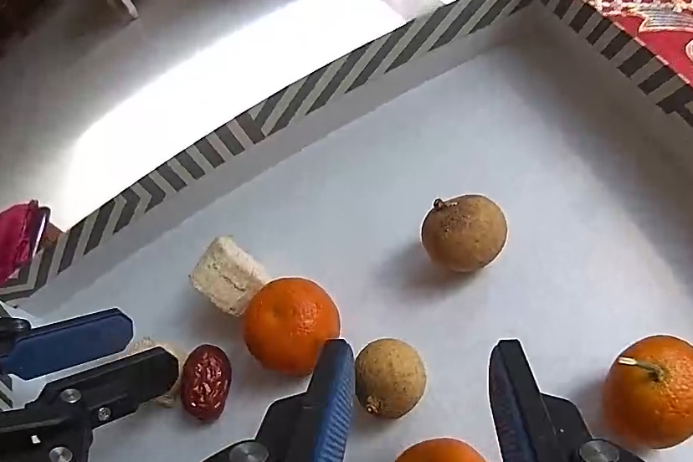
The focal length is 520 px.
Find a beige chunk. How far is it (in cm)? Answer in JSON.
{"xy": [224, 272], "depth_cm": 18.0}
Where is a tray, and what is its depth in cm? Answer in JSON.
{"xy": [648, 223], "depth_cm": 17.2}
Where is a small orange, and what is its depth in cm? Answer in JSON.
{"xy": [290, 320], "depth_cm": 16.3}
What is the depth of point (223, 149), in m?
0.218
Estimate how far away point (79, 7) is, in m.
2.715
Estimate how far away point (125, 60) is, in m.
1.981
